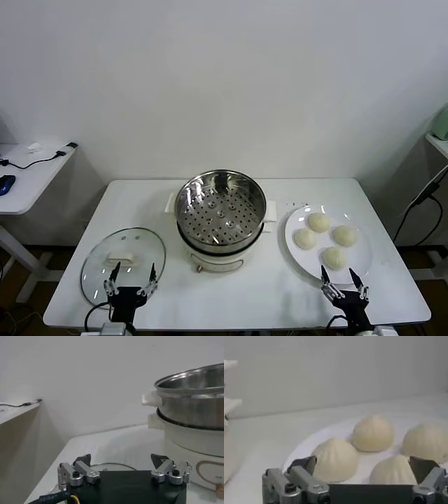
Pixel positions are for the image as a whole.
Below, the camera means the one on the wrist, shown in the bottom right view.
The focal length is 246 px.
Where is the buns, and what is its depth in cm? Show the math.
Position in the image: (373, 433)
Edges: (352, 431), (393, 435)
Span in pixels = √((393 - 352)² + (435 - 431)²) = 41 px
Physical span ≈ 7.5 cm
Depth = focal length · physical span / span in pixels = 246 · 7.5 / 41 = 45.0 cm
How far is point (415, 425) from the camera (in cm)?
52.3
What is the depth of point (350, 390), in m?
0.714
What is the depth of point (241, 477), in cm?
42.7
